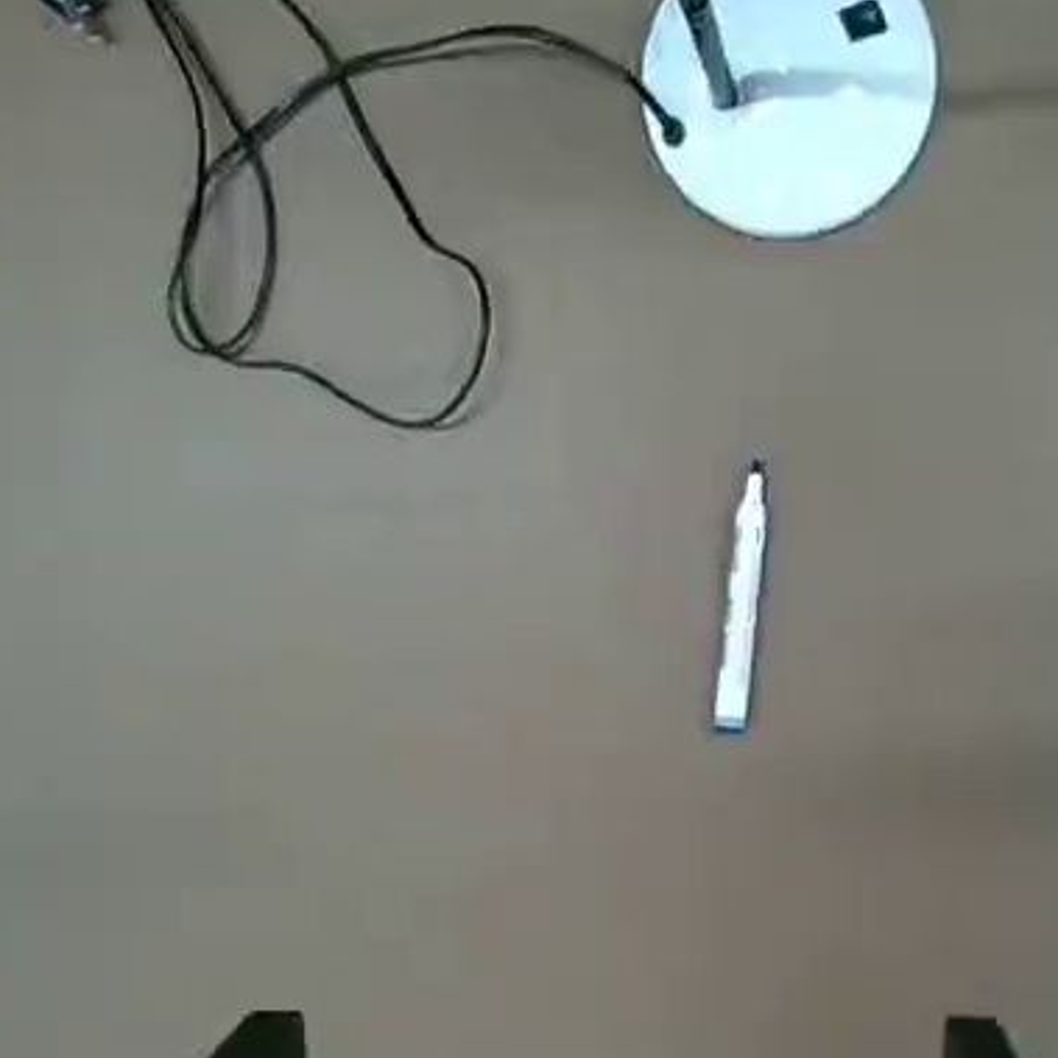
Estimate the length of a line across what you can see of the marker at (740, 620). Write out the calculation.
Actual size ≈ 13.8 cm
Endpoints: (729, 733), (756, 464)
Size in pixels = √((756 - 729)² + (733 - 464)²) = 270 px
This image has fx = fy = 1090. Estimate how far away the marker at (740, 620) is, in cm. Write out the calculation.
Distance from the camera = focal length · actual size / size in pixels = 1090 · 13.8 / 270 = 55.7 cm
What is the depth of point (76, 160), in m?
0.542
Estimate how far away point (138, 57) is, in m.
0.535
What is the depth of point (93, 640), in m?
0.573
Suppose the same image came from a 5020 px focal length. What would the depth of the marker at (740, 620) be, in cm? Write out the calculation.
Distance from the camera = focal length · actual size / size in pixels = 5020 · 13.8 / 270 = 256.6 cm
